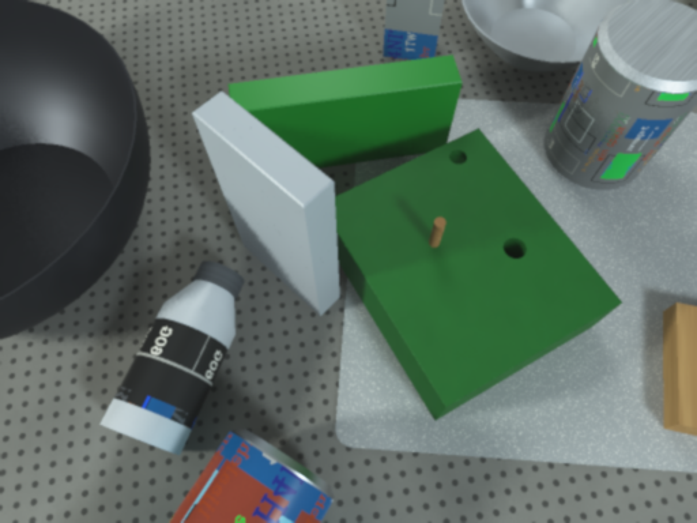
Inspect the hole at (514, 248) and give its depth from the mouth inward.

About 19 millimetres

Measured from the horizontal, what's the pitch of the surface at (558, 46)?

About 0°

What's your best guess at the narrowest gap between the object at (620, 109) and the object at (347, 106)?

About 74 millimetres

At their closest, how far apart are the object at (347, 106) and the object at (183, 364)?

About 84 millimetres

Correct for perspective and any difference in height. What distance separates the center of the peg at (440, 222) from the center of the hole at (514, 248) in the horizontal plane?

About 49 millimetres

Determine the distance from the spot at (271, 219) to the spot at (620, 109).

About 219 millimetres

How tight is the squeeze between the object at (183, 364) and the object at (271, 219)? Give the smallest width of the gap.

About 21 millimetres

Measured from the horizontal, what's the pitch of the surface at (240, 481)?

About 14°

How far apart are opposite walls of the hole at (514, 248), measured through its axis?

About 14 millimetres

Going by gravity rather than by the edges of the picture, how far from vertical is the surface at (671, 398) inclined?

About 1°

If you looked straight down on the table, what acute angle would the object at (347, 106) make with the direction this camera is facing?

About 81°

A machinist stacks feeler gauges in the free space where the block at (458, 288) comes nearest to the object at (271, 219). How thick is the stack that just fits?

About 11 millimetres

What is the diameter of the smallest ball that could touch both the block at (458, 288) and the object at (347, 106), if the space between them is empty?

About 19 millimetres

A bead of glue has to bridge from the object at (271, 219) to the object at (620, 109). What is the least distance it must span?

About 187 millimetres

